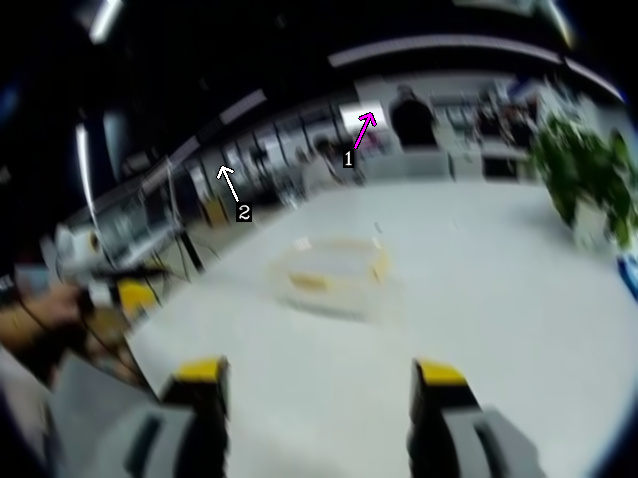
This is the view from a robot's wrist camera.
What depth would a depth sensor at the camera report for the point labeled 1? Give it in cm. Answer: 234.1 cm
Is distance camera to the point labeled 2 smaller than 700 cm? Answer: yes
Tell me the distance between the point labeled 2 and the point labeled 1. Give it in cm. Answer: 437.2 cm
